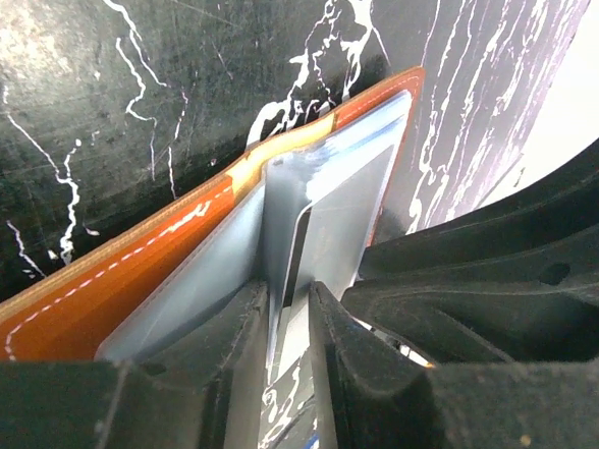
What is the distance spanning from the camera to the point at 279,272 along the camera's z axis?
0.13 m

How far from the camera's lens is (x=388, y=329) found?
175mm

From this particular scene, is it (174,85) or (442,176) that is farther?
(442,176)

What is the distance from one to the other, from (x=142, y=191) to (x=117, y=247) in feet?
0.04

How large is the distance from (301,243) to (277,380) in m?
0.11

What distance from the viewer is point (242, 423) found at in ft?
0.29

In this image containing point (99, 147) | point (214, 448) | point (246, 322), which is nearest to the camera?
point (214, 448)

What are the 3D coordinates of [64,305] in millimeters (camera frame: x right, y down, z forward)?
(-46, 16, 85)

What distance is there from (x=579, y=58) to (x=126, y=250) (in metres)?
0.63

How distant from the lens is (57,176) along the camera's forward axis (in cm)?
7.6

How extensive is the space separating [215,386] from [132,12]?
0.06m

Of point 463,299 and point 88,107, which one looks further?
point 463,299

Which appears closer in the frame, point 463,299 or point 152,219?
point 152,219

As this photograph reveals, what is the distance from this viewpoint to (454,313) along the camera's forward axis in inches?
6.25

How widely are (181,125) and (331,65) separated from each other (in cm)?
5.7

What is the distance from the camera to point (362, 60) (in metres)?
0.14

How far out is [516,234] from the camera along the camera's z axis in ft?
0.54

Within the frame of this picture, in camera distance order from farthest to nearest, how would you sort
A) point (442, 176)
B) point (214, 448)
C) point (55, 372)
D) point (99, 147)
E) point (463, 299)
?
point (442, 176), point (463, 299), point (99, 147), point (214, 448), point (55, 372)

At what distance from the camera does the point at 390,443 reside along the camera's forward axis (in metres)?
0.05

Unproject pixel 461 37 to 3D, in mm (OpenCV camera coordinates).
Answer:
(76, -88, 209)

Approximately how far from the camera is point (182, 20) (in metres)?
0.08

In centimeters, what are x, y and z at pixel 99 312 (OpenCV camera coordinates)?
(-4.3, 1.9, 9.3)

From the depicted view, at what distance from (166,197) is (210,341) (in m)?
0.03
